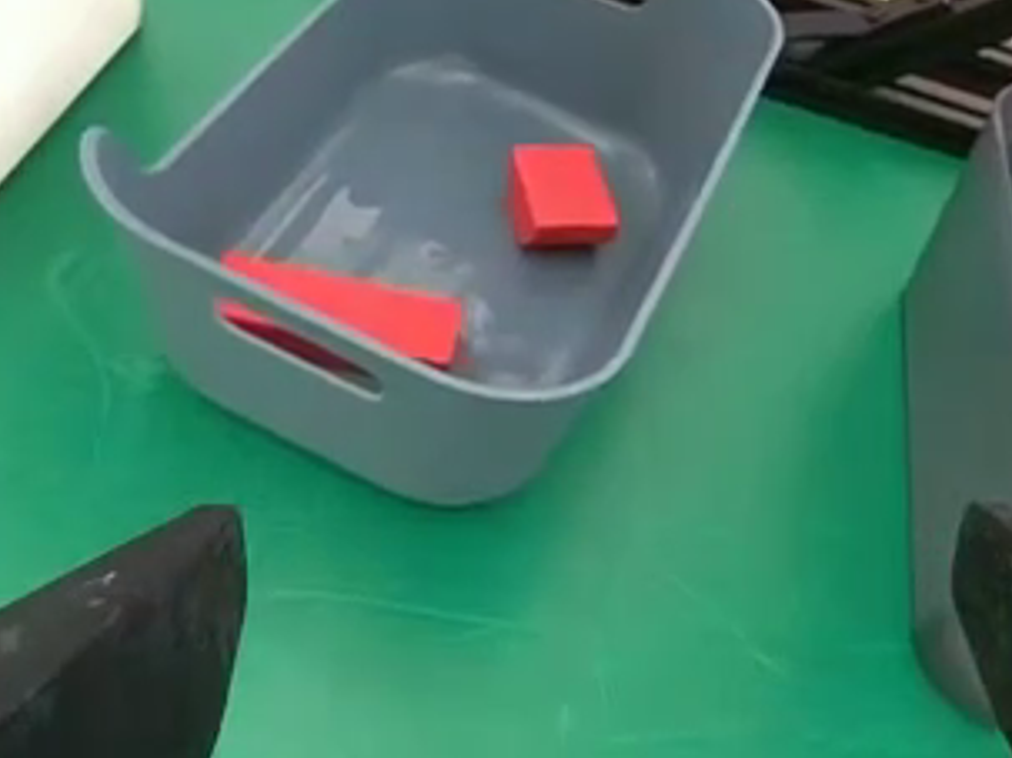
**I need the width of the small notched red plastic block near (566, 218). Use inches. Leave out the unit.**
1.3

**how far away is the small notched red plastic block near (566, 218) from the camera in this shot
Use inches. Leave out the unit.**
13.9

